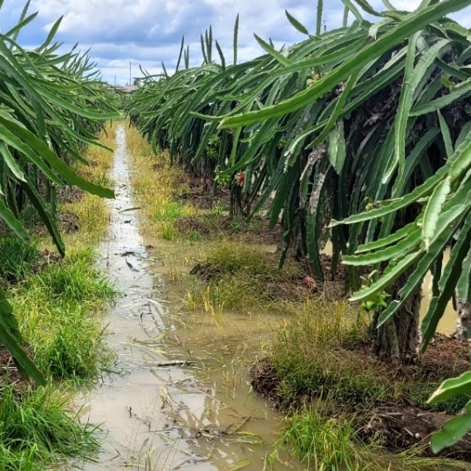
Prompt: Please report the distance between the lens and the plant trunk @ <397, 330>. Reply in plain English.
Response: The camera is 4.54 metres from the plant trunk @ <397, 330>.

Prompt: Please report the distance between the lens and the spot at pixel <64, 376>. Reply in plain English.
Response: The camera is 4.53 metres from the spot at pixel <64, 376>.

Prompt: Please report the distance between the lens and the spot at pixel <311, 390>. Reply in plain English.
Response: The camera is 4.27 metres from the spot at pixel <311, 390>.

